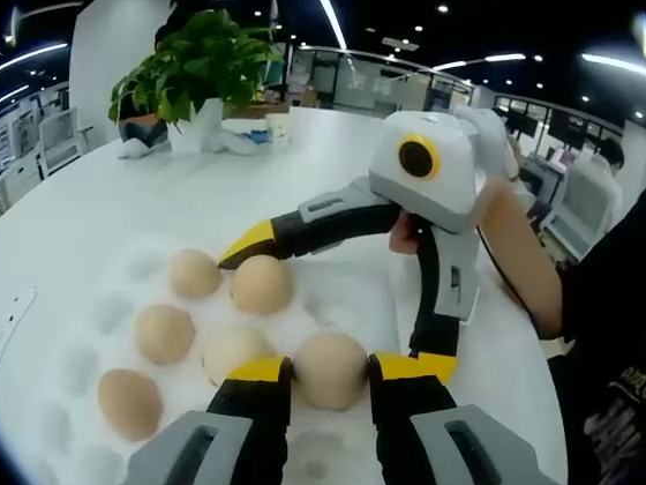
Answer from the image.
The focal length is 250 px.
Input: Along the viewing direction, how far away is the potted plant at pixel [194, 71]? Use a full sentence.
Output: The depth of the potted plant at pixel [194, 71] is 12.4 inches.
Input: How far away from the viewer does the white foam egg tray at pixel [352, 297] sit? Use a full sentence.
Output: The depth of the white foam egg tray at pixel [352, 297] is 6.7 inches.
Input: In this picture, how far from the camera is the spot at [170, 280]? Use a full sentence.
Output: Along the camera's viewing axis, the spot at [170, 280] is 5.7 inches out.
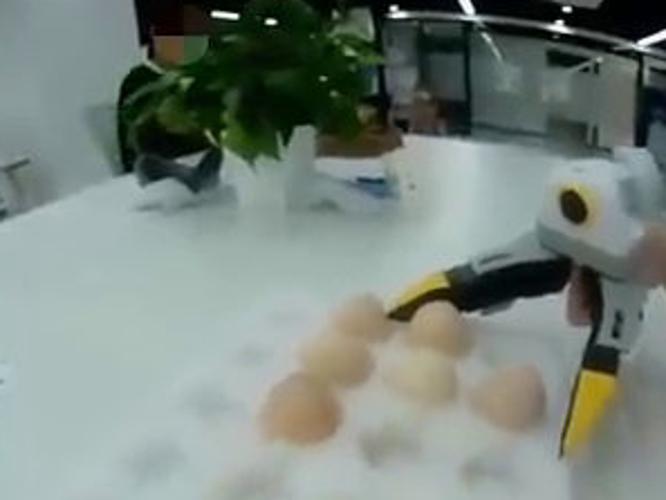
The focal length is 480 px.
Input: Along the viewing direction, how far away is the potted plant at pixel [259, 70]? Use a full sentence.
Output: The depth of the potted plant at pixel [259, 70] is 24.3 inches.
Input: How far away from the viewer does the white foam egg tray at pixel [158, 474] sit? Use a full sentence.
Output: The depth of the white foam egg tray at pixel [158, 474] is 7.6 inches.
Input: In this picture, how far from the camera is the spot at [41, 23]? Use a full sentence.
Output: Along the camera's viewing axis, the spot at [41, 23] is 101.9 inches out.
